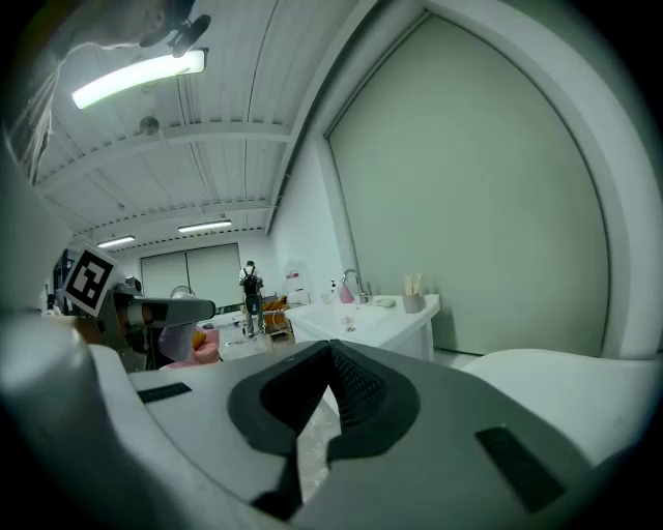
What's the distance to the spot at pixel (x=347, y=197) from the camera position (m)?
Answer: 1.445 m
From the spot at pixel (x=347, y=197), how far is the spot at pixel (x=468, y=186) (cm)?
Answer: 104.9 cm
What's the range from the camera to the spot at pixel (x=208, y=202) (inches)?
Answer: 109.8 in
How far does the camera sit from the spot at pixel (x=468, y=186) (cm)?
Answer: 56.9 cm
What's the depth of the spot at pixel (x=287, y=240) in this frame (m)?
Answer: 3.105 m
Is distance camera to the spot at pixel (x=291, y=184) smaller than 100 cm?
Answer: No
